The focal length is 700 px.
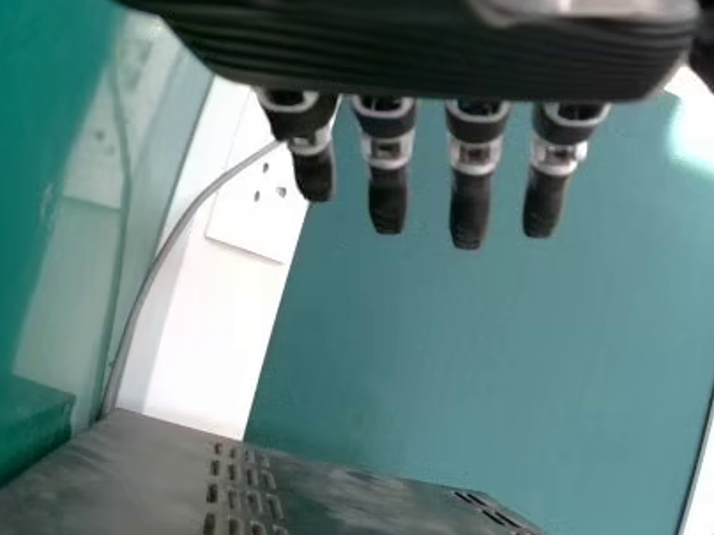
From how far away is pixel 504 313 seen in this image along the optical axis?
0.615 m

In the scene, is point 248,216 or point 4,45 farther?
point 248,216

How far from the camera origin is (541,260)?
2.061ft

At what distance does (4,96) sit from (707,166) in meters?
0.706

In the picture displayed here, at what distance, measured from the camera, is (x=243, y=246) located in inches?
21.41

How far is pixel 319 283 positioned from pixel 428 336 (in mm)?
106

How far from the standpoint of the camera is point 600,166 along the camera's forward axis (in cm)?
65.2

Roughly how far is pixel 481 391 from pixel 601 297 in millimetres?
153

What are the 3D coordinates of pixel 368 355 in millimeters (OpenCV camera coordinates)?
(9, 74, 583)

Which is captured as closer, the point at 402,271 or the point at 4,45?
the point at 4,45

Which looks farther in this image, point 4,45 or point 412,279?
point 412,279

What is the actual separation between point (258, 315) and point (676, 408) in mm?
428

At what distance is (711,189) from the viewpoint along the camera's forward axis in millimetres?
681

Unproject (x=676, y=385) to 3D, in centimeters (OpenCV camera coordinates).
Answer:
(32.3, 12.3, 65.5)

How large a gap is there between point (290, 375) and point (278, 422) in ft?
0.133

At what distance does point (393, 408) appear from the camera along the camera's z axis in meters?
0.584

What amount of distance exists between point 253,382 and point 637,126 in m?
0.455

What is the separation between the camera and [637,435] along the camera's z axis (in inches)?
25.14

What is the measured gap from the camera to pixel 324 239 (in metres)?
0.579

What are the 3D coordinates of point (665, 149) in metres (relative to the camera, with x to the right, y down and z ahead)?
(0.321, -0.124, 0.673)

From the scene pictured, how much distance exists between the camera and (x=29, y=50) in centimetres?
16.1
